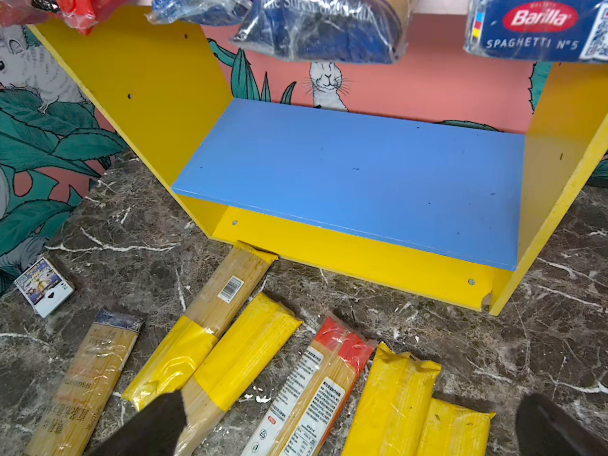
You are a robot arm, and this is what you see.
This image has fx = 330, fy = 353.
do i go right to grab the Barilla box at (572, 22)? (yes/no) yes
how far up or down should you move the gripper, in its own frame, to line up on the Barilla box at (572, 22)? 9.3 centimeters up
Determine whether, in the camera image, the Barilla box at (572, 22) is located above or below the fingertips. above
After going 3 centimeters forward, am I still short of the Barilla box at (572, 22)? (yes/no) yes
